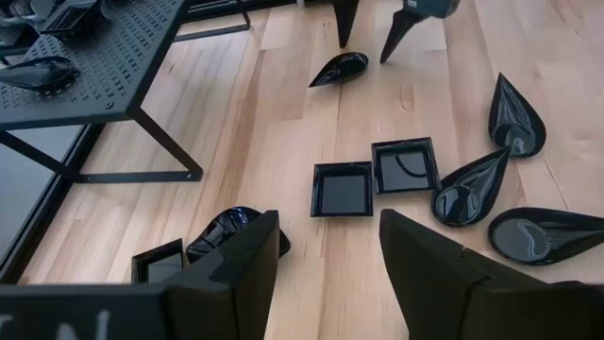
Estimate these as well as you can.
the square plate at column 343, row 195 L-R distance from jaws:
right by 1.2 inches
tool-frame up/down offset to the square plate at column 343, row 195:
down by 3.0 inches
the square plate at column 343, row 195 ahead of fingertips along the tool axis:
7.9 inches
